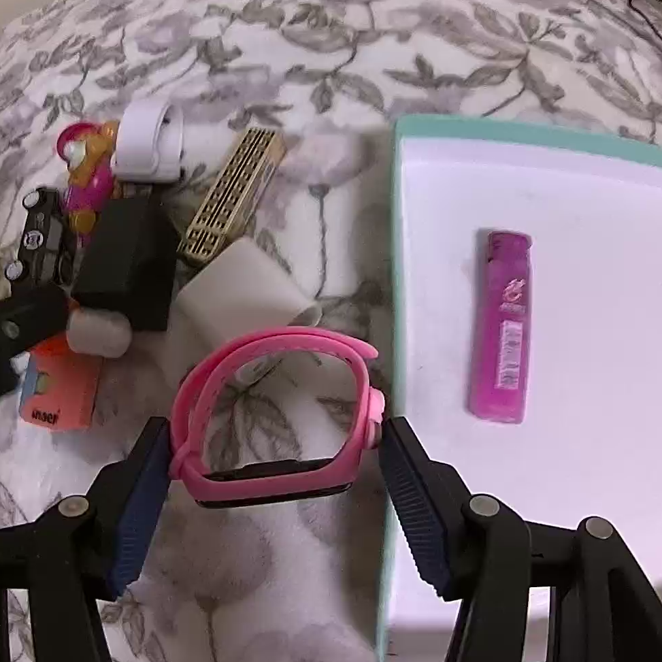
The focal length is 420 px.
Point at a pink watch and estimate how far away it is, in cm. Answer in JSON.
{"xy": [266, 481], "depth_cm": 10.4}
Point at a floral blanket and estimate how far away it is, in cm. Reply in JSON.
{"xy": [247, 619], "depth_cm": 13.9}
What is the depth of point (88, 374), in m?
0.17
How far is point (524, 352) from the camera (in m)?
0.14
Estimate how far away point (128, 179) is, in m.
0.19
